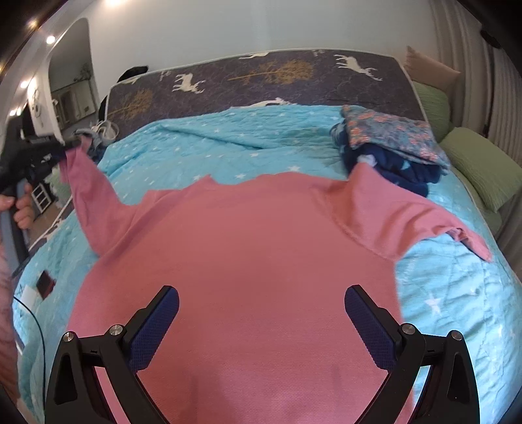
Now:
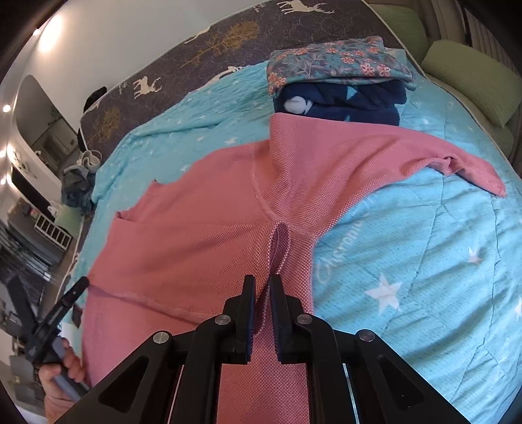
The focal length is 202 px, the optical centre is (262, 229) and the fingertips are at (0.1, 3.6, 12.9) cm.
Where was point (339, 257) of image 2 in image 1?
[406, 278]
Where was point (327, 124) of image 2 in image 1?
[388, 184]
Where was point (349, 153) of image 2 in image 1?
[404, 211]
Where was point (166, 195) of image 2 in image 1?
[224, 194]
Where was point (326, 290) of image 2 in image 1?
[402, 298]
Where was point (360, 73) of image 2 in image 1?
[418, 154]
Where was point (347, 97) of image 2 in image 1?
[402, 167]
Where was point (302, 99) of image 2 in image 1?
[373, 158]
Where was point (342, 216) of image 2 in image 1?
[405, 252]
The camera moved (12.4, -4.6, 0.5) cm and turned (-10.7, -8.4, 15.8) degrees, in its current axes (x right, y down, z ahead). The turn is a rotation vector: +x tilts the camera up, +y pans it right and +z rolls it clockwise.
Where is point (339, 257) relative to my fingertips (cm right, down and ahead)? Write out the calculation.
Match in image 1: (406, 278)
Lens distortion: too large to triangulate
Depth by eye ≈ 14.6 cm
Right of the camera ≈ 5.9 cm
Down from the camera ≈ 2.2 cm
Offset = (right, down, depth) - fingertips = (5.9, 2.2, 14.6) - (0.1, 3.6, 12.9) = (5.8, -1.4, 1.7) cm
Would closing now pinch that exact spot? no
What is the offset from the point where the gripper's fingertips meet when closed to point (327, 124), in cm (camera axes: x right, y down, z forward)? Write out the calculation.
Match in image 1: (388, 184)
Lens distortion: too large to triangulate
Depth by eye ≈ 21.1 cm
Right of the camera ≈ 7.8 cm
Down from the camera ≈ -12.7 cm
Offset = (right, down, depth) - fingertips = (7.8, -12.7, 21.1) - (0.1, 3.6, 12.9) = (7.7, -16.3, 8.2) cm
Would closing now pinch that exact spot? no
